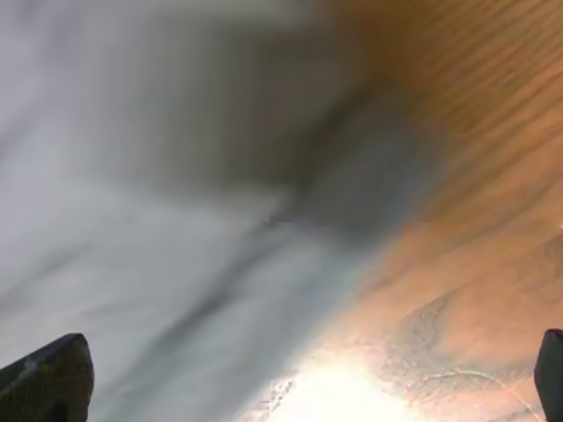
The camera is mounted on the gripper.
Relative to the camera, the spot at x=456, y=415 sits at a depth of 18.5 centimeters.
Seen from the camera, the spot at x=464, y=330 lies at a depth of 18.4 centimeters.
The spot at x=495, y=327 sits 18.2 centimeters from the camera.
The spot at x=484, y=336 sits 18.3 centimeters from the camera.
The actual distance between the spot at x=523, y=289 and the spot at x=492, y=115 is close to 7.3 centimeters.
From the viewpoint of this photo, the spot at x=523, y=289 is 18.0 centimeters away.
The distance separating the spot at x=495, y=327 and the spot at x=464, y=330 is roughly 1.2 centimeters.
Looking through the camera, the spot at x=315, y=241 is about 19.7 centimeters away.
